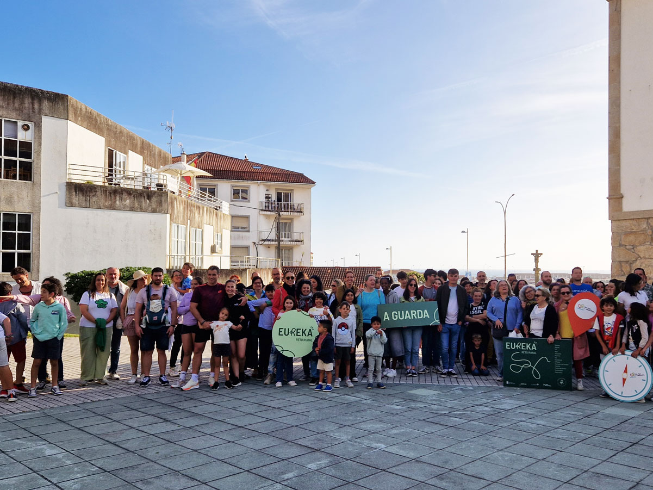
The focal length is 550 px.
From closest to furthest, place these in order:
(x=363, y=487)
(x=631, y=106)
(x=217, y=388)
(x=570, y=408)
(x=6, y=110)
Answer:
1. (x=363, y=487)
2. (x=570, y=408)
3. (x=217, y=388)
4. (x=631, y=106)
5. (x=6, y=110)

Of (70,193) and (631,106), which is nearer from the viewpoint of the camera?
(631,106)

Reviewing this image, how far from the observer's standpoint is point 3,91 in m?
19.5

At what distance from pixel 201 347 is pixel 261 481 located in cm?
442

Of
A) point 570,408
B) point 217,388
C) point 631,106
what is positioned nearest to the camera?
point 570,408

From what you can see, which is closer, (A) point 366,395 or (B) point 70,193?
(A) point 366,395

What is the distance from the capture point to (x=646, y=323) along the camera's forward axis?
7715 millimetres

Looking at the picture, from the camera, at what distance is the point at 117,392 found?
27.7 ft

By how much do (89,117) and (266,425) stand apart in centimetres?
1923

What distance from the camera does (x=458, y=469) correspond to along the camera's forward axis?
4.97 m

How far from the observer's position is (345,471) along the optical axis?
4.95m

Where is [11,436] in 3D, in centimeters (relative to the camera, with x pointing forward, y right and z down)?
(616, -342, 209)

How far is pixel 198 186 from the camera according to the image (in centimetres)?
5390

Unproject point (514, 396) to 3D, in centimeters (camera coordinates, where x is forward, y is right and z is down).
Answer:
(807, 281, 226)

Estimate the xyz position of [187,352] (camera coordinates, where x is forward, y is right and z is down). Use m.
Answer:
(9.09, -2.26, 1.75)

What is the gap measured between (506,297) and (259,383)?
4543mm

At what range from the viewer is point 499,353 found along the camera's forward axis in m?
9.68

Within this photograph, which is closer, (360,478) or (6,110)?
(360,478)

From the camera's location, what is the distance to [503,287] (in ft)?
31.2

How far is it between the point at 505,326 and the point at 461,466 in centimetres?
493

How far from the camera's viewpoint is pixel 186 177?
35.6m

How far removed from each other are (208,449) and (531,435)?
349cm

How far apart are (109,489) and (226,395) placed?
144 inches
